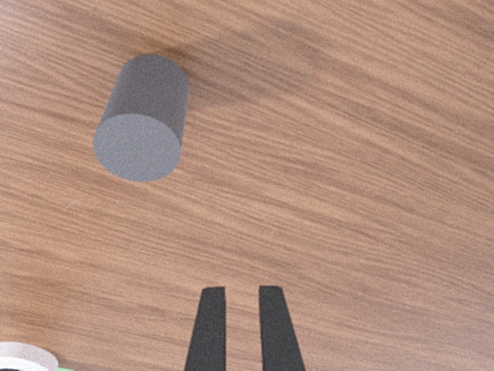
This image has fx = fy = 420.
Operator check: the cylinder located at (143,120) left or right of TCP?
left
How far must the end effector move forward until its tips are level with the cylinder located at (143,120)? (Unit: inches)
4.2
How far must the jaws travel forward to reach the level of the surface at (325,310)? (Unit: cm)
19.4
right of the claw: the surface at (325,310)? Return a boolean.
true
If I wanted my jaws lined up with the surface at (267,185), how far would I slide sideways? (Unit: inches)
1.0 right
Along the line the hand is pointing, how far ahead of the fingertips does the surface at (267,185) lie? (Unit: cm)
18.0
